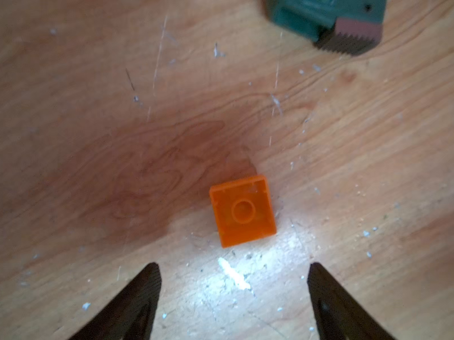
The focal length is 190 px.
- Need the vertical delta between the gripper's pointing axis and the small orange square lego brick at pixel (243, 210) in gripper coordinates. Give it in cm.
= up 1.9
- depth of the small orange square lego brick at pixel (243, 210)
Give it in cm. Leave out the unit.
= 10.5
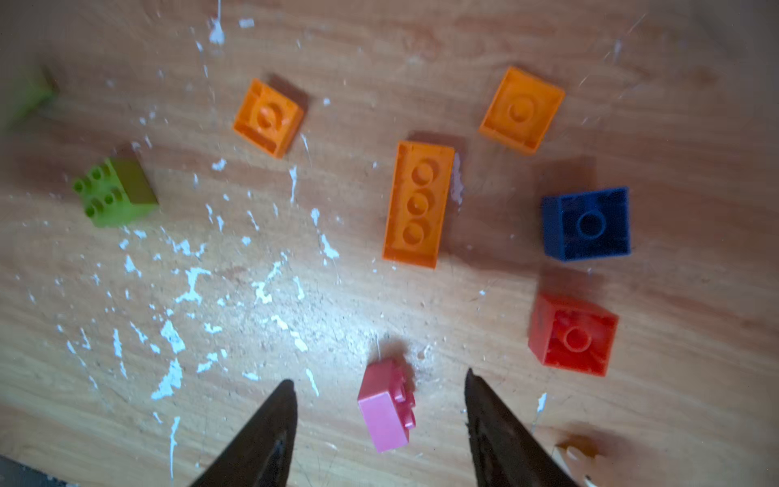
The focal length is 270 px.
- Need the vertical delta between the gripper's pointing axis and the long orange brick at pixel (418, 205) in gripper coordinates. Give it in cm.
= up 3.2
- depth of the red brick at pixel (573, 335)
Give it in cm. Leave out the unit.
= 14.8
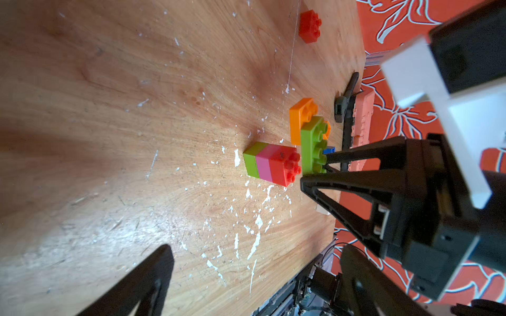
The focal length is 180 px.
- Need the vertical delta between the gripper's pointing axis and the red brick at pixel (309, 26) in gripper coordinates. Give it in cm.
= up 12.8
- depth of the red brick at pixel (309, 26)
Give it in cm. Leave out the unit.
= 27.5
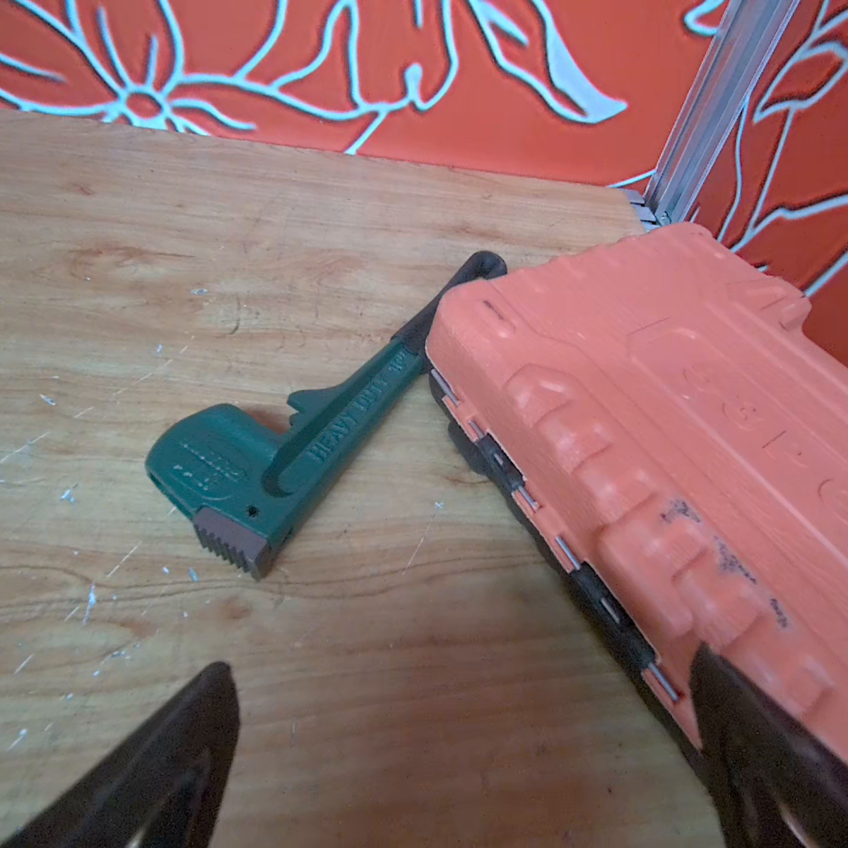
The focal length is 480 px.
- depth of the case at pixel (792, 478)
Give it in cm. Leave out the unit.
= 17.6
